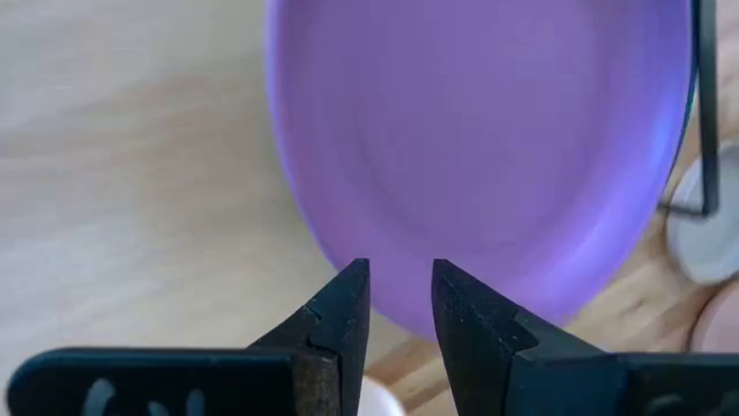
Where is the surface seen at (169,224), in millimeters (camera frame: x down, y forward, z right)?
(5, 140, -77)

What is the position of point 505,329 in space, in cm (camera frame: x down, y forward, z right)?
(2.1, 6.6, 2.4)

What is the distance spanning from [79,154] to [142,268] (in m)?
0.045

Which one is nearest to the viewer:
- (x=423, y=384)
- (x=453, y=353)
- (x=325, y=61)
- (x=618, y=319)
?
(x=453, y=353)

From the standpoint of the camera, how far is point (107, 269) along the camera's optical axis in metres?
0.137

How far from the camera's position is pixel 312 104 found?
0.129 meters

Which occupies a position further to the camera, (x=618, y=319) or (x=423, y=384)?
(x=618, y=319)

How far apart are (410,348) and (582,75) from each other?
289mm

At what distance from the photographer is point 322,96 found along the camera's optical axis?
13.2 cm

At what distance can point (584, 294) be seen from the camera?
0.178 meters

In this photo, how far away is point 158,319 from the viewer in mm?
146

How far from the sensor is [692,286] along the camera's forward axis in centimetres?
51.4

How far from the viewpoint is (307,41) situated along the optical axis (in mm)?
123

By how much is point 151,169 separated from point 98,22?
1.94 inches

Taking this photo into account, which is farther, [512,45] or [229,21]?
[512,45]

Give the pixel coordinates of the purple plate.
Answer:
(479, 150)

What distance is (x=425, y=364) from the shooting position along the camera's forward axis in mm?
384
